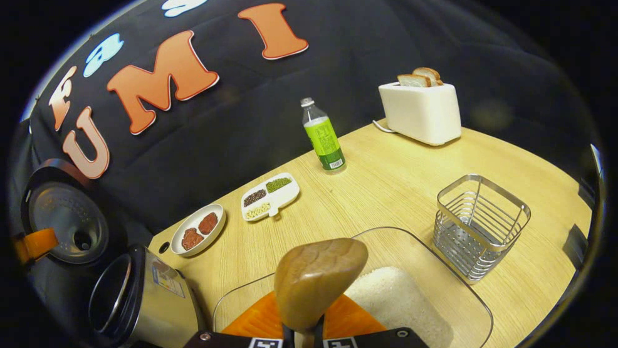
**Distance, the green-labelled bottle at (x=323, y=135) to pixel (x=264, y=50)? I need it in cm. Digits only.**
41.1

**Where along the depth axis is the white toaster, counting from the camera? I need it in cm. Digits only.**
37.6

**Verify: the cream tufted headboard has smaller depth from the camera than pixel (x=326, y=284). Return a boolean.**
No cream tufted headboard in view.

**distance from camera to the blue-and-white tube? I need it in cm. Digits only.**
Blue-and-white tube not found.

